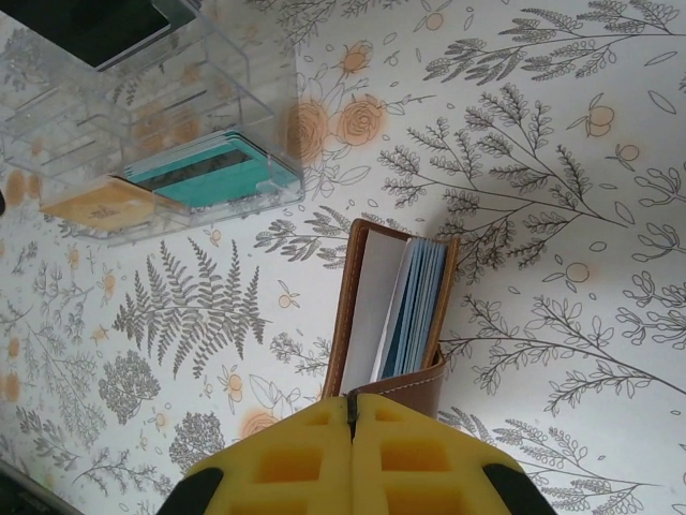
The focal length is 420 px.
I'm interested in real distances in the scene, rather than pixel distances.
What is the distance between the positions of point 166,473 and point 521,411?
253 mm

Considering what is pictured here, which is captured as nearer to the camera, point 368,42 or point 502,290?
point 502,290

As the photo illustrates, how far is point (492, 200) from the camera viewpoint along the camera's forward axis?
0.203 m

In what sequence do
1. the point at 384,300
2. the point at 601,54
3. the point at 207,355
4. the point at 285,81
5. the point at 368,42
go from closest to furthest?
the point at 384,300 → the point at 601,54 → the point at 368,42 → the point at 285,81 → the point at 207,355

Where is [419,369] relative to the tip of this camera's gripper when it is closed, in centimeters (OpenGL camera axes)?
(2.4, -0.3, -5.2)

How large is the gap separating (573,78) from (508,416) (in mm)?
158

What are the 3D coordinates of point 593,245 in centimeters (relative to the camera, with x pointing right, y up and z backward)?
(10.8, 0.5, -18.1)

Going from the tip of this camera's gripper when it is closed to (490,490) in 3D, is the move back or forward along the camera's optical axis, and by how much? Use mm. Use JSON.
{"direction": "back", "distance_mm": 37}

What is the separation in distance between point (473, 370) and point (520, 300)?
0.041m

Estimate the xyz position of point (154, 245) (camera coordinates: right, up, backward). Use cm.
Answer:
(-14.7, 0.9, -32.0)

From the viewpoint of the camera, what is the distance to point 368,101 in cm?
23.8

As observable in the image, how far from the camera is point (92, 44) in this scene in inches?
8.88

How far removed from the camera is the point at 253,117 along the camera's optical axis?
27.7 centimetres

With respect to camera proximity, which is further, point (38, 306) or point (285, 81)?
point (38, 306)

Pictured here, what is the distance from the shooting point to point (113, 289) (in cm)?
34.2

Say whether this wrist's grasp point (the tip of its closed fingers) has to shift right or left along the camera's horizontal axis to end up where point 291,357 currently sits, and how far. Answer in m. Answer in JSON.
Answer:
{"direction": "left", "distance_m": 0.035}

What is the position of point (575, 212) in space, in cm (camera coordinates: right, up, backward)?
(10.2, 2.0, -18.5)

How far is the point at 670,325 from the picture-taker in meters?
0.167

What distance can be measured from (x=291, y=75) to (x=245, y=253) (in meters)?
0.118

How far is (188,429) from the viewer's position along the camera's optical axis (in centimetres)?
29.2

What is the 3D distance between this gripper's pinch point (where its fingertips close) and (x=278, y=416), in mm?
179

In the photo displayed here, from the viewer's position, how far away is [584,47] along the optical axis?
0.613 ft

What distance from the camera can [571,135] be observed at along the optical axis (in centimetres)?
18.7

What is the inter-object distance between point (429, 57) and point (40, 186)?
38.7cm

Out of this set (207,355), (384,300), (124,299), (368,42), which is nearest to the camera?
(384,300)

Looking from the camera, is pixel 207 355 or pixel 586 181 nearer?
pixel 586 181

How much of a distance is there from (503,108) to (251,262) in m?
0.172
